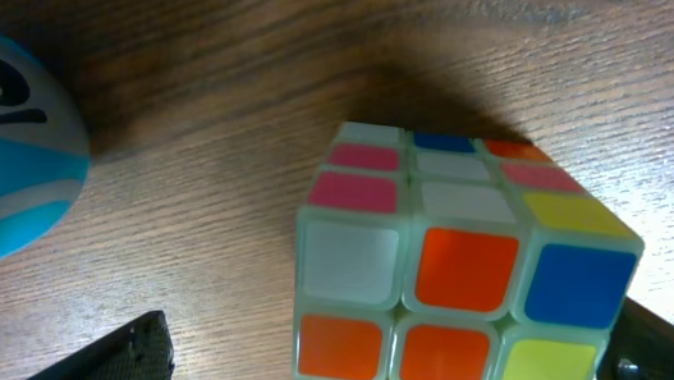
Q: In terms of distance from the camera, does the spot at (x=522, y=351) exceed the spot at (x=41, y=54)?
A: No.
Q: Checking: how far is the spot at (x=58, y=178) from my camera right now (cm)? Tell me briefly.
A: 10.1 centimeters.
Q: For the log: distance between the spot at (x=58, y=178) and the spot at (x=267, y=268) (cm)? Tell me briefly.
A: Around 6.6 centimeters.
